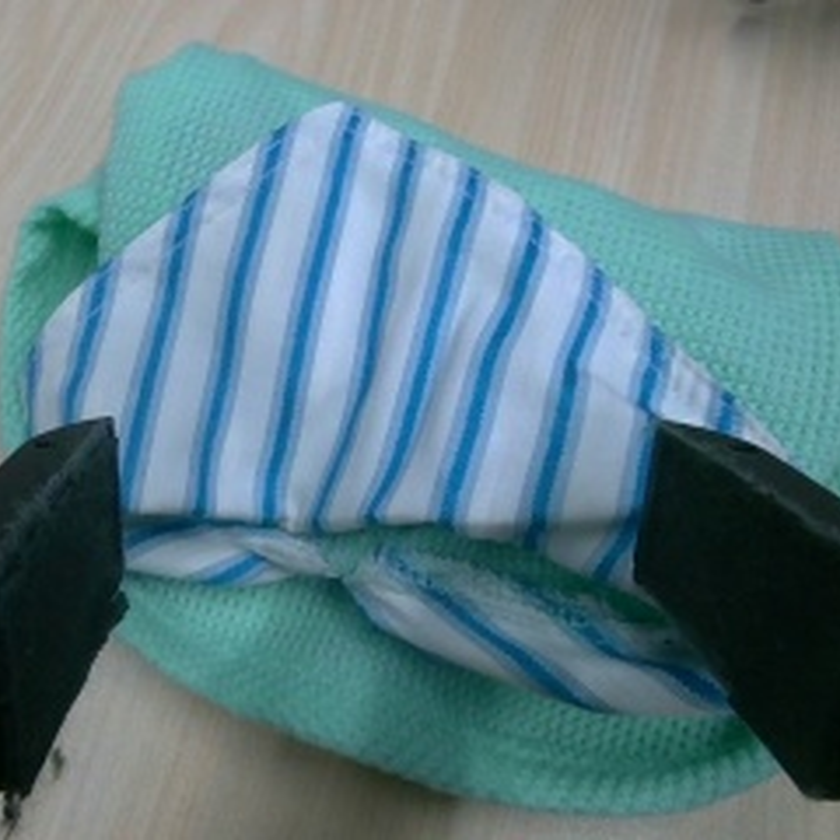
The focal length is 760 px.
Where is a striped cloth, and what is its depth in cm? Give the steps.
Pixel: (369, 362)
Endpoints: (357, 601), (485, 179)
Size in pixels = sqrt((485 - 357)^2 + (601 - 179)^2) = 441 px
Actual size ≈ 8.0 cm
Depth = focal length * actual size / size in pixels = 760 * 8.0 / 441 = 13.8 cm
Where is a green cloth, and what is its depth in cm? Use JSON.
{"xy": [750, 292], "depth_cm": 14.2}
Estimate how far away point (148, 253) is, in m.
0.148
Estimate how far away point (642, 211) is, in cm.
14.9
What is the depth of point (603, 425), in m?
0.123
